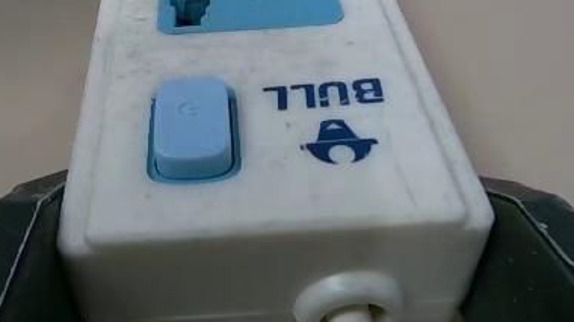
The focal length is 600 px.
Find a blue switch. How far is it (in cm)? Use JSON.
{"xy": [189, 129], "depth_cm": 8.0}
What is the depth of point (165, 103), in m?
0.08
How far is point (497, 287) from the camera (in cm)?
7.5
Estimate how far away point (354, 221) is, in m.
0.07
